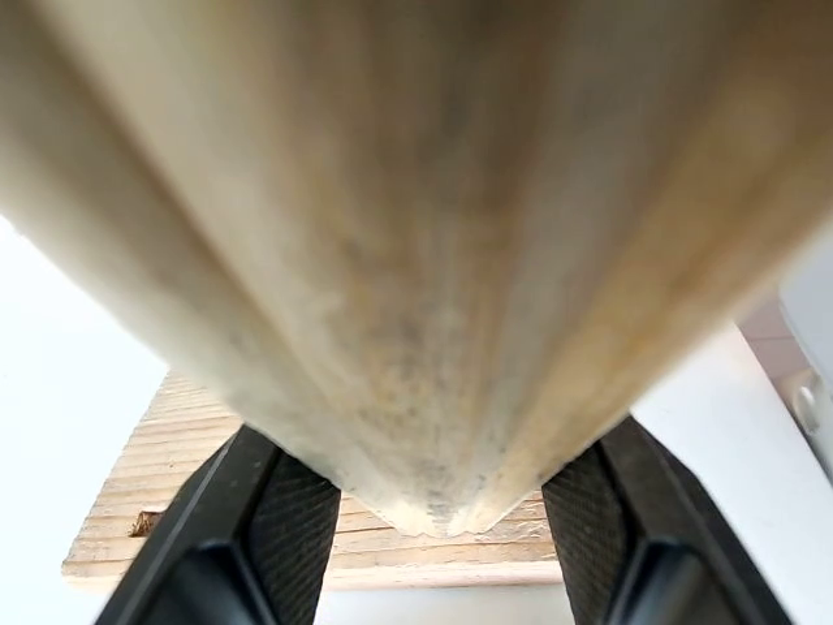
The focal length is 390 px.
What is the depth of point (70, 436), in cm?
25.4
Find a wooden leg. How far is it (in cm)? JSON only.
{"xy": [417, 233], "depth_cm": 4.2}
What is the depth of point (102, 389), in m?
0.28
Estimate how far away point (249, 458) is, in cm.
6.3
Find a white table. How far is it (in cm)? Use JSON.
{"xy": [64, 391], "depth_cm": 28.3}
